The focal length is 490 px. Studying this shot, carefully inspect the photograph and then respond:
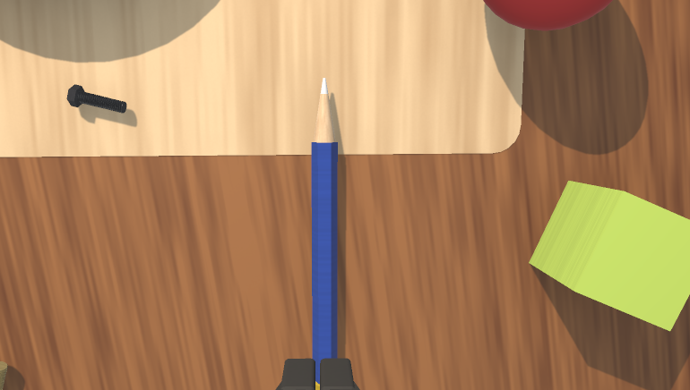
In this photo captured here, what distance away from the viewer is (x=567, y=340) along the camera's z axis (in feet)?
0.747

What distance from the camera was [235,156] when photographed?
21.0 cm

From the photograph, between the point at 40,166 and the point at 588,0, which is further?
the point at 40,166

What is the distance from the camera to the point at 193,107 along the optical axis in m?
0.206

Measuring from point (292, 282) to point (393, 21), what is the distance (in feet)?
0.393

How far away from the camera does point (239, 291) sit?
8.56 inches

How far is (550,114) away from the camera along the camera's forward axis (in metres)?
0.214

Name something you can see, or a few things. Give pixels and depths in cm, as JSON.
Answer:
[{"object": "cube", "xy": [624, 251], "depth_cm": 18.1}, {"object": "bolt", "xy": [94, 100], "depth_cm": 19.8}, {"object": "pencil", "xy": [324, 237], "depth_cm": 20.5}]

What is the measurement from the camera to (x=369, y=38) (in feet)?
0.677

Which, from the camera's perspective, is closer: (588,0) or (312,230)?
(588,0)

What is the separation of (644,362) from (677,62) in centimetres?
13.5

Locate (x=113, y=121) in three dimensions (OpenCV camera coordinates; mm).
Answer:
(-97, -31, 205)

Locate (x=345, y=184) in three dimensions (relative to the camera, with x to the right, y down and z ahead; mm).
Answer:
(0, -4, 214)

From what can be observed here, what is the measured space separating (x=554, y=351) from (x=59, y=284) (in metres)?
0.223

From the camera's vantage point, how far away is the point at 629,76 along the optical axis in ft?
0.702

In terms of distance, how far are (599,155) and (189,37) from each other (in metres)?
0.182

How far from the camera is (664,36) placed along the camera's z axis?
0.697 feet
